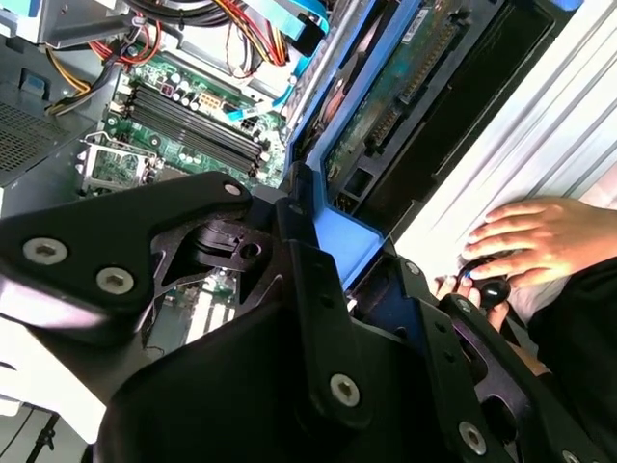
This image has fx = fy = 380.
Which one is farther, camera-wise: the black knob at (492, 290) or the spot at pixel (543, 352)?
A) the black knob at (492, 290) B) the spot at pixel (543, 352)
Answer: B) the spot at pixel (543, 352)
